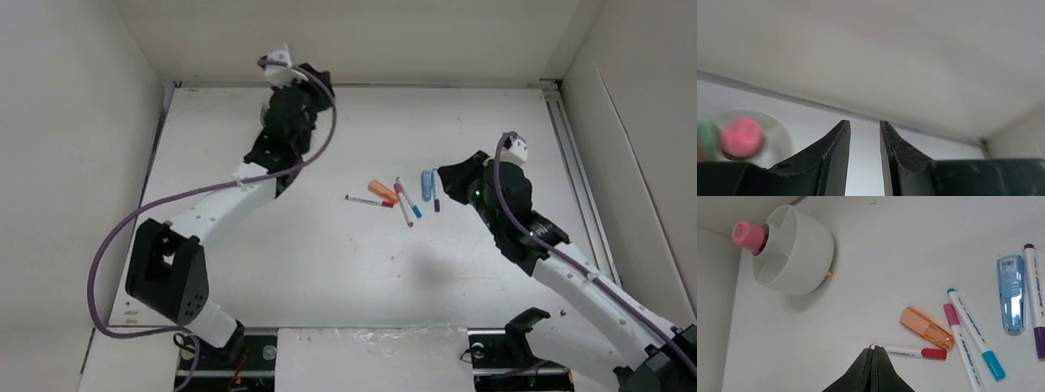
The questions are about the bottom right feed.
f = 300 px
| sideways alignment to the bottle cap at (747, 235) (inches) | 8 to the left |
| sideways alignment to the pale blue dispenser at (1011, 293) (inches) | 6 to the right |
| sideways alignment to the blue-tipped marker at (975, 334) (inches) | 4 to the right |
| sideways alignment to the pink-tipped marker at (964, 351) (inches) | 4 to the right |
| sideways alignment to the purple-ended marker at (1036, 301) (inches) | 6 to the right |
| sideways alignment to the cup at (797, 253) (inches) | 5 to the left |
